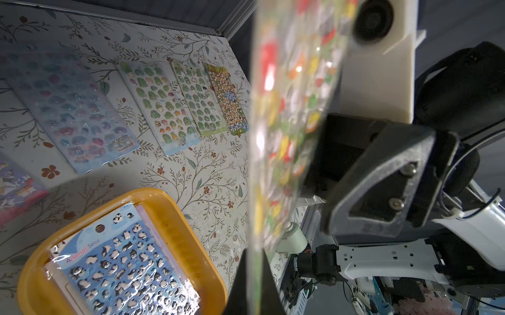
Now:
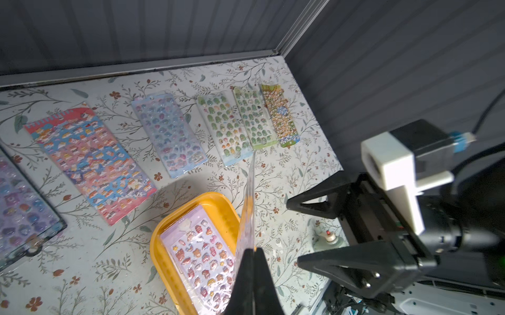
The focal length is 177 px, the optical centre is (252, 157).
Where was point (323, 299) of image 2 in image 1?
[281, 289]
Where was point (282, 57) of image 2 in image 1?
[226, 39]
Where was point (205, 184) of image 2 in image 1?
[138, 180]
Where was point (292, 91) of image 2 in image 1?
[238, 77]
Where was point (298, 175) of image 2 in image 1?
[250, 165]
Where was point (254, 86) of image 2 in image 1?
[197, 63]
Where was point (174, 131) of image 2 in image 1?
[81, 104]
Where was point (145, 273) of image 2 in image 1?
out of view
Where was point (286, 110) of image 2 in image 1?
[233, 96]
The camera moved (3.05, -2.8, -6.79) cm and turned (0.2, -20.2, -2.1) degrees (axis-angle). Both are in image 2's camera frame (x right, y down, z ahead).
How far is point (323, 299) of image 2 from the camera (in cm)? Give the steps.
Match in image 1: (281, 289)
Lens distortion: small, but non-square pixels can throw off triangulation
Estimated depth ≈ 49.4 cm
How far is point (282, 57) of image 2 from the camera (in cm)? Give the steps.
Match in image 1: (226, 39)
Lens distortion: small, but non-square pixels can throw off triangulation
Estimated depth ≈ 74.1 cm
